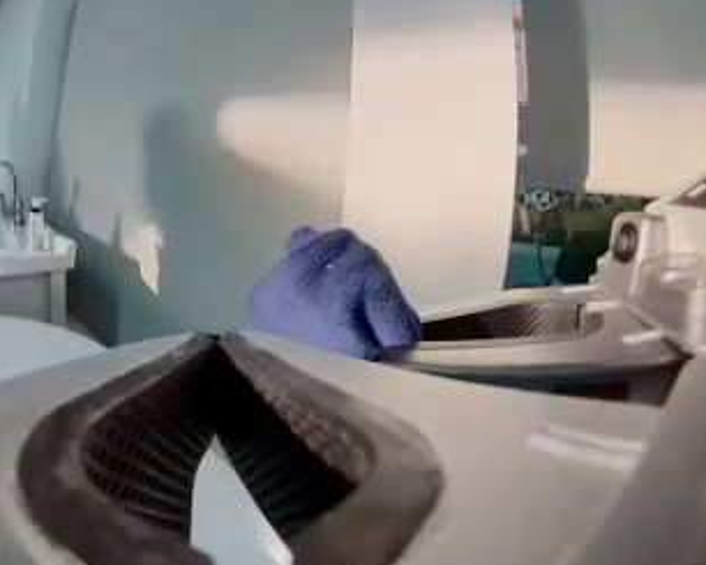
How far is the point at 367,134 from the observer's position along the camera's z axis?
0.424 metres

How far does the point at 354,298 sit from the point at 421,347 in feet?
0.094

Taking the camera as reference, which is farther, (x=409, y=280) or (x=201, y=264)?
(x=201, y=264)

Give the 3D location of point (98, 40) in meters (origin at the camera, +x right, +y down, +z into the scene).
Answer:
(-0.913, -0.891, 0.841)

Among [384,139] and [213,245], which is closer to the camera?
[384,139]

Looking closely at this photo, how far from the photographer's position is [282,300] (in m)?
0.143

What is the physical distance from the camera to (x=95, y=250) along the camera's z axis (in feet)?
3.234

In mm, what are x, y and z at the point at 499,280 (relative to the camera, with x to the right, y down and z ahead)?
(159, 2, 406)

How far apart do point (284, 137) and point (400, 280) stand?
1.250 feet

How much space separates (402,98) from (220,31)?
578 millimetres

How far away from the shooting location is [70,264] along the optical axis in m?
0.797

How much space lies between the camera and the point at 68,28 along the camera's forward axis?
919mm

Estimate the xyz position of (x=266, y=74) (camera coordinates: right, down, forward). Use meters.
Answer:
(-0.157, -0.428, 0.626)

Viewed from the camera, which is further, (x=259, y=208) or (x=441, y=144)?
(x=259, y=208)

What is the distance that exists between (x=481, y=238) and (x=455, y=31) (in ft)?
0.774

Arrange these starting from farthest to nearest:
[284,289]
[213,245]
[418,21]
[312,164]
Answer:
[213,245] → [312,164] → [418,21] → [284,289]

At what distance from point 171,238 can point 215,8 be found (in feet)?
2.063

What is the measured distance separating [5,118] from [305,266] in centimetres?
206.3

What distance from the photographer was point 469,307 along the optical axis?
175 mm

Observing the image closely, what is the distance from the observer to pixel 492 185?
0.386 metres

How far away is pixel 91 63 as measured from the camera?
87.3 cm

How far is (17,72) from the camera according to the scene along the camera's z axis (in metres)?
0.924

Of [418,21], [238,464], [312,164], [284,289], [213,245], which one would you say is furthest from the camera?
[213,245]
